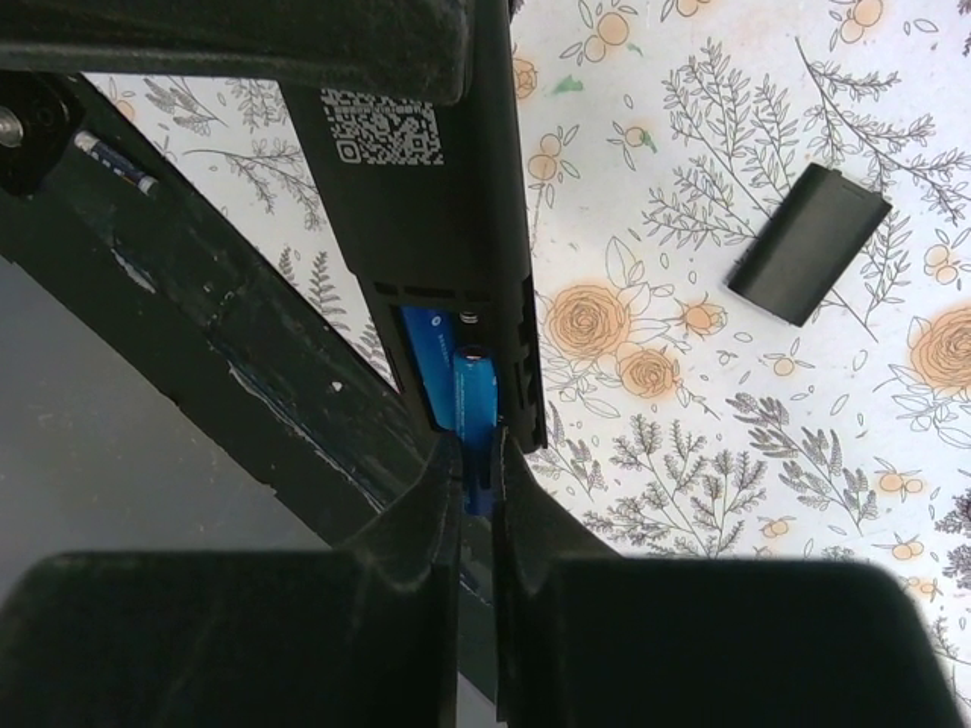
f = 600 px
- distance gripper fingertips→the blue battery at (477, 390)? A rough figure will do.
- About 2cm.
